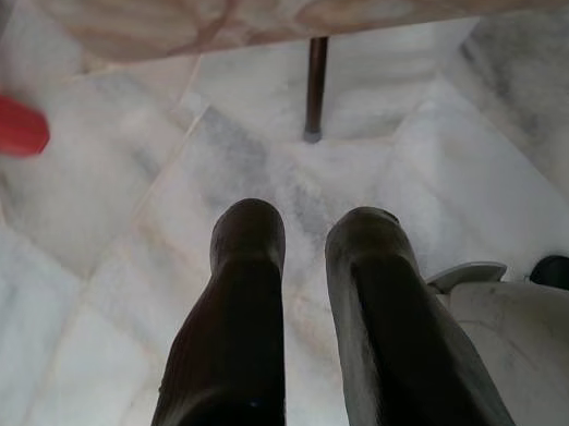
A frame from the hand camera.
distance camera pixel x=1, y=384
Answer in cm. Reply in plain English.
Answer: The z-distance from the camera to pixel x=1, y=384 is 68.7 cm.
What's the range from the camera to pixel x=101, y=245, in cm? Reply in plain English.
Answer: Pixel x=101, y=245 sits 66.9 cm from the camera.
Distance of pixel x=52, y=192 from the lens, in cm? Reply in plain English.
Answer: The range from the camera to pixel x=52, y=192 is 67.5 cm.
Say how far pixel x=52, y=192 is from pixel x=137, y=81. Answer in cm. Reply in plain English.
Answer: Going straight from pixel x=52, y=192 to pixel x=137, y=81 covers 22.0 cm.
